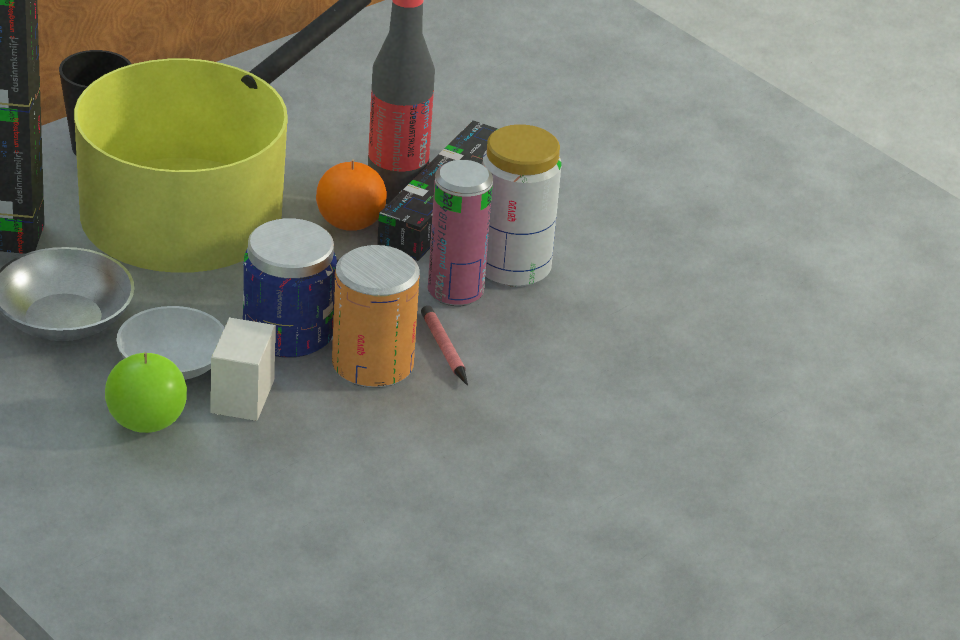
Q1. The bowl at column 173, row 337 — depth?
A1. 2.56 metres

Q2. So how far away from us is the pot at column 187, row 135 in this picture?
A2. 2.78 metres

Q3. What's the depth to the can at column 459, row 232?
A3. 2.58 metres

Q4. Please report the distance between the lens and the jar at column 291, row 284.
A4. 2.50 metres

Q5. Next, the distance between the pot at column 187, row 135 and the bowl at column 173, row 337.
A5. 0.30 metres

